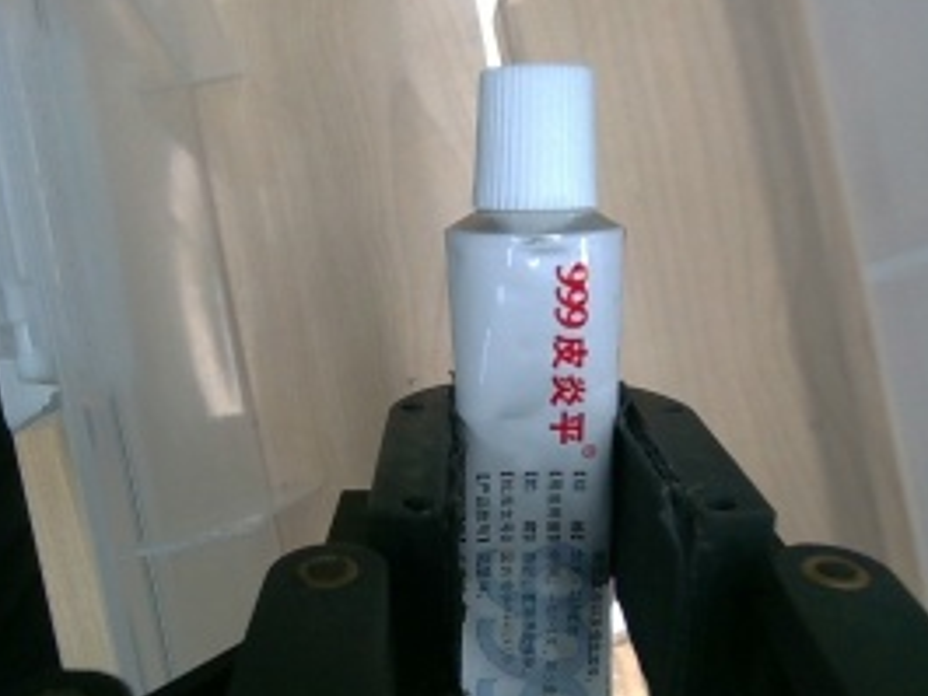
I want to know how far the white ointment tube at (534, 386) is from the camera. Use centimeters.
8.8 centimeters
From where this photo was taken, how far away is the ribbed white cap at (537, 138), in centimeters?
8.9 centimeters
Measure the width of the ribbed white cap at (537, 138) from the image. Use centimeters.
1.4 centimeters
